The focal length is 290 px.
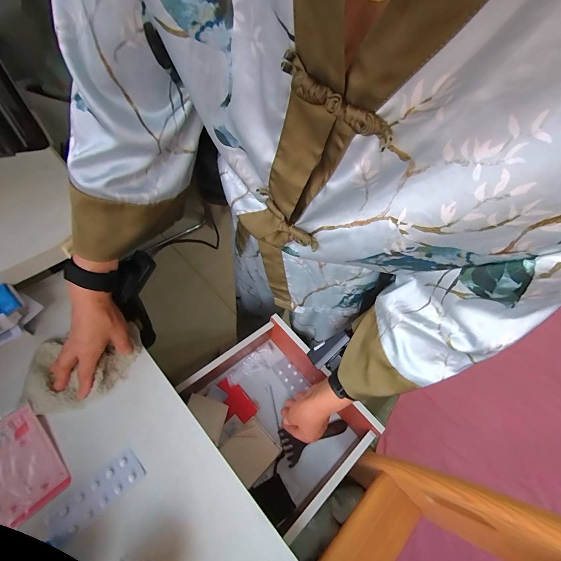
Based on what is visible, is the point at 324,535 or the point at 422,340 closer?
the point at 422,340

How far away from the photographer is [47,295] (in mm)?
535

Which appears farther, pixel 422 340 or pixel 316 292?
pixel 316 292

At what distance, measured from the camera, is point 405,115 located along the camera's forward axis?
164 mm

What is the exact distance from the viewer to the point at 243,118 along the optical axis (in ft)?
0.789

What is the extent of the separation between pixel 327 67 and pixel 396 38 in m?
0.042

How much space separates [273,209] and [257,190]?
2.6 centimetres

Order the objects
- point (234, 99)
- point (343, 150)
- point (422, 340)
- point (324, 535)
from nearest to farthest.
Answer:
point (343, 150), point (234, 99), point (422, 340), point (324, 535)

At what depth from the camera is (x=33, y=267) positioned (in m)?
0.480

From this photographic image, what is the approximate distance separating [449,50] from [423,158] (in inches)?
2.37

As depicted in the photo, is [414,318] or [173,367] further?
[173,367]

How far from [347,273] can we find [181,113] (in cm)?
25.4

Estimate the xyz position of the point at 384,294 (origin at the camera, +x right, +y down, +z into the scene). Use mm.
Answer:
(129, 17, 361)

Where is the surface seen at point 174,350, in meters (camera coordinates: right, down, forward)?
(-0.451, 0.299, 1.246)

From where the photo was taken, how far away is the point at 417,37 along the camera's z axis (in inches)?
5.45

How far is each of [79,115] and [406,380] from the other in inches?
17.02

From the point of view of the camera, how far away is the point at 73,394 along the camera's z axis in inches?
16.71

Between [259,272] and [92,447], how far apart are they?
0.358 metres

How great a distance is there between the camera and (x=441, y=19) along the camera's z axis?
0.130 meters

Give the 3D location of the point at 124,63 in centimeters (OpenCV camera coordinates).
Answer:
(-12.8, -17.8, 24.0)

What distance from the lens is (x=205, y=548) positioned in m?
0.357

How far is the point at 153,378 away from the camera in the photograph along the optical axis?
458mm

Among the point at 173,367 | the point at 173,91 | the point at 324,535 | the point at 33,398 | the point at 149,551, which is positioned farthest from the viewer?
the point at 173,367
